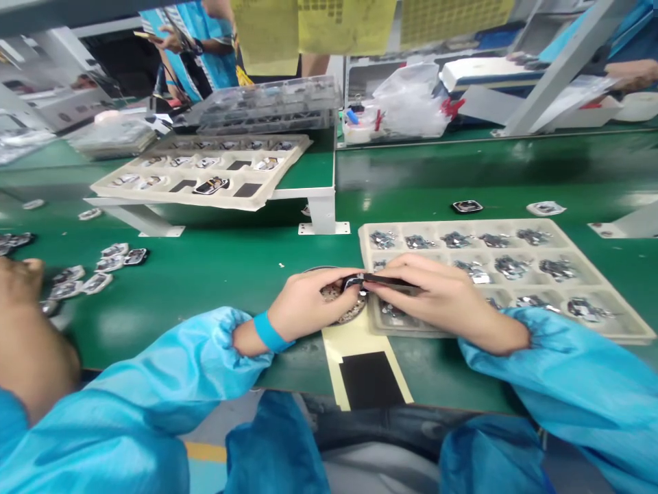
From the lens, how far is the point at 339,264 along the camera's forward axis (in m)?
0.396

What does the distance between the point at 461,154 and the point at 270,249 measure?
0.717 meters

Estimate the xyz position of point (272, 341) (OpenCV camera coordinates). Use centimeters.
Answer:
(-6.2, 13.7, 23.1)

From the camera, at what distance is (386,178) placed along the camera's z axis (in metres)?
0.770

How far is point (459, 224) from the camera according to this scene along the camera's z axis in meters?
0.382

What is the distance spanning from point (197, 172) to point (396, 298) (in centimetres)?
35.8

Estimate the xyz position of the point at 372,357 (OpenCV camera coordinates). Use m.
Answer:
(0.053, 0.183, 0.274)

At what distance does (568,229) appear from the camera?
38.27 inches

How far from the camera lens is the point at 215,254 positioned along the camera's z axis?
1.305 feet

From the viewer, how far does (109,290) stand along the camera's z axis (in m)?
0.357

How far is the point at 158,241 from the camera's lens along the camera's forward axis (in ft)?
1.390

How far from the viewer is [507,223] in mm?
376

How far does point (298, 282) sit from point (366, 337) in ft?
0.469

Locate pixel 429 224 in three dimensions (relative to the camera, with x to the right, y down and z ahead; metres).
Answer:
(0.172, -0.051, 0.387)

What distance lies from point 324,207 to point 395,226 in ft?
0.455

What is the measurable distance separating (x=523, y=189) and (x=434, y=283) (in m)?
0.924

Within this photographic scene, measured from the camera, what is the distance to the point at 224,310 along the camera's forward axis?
26.1 centimetres
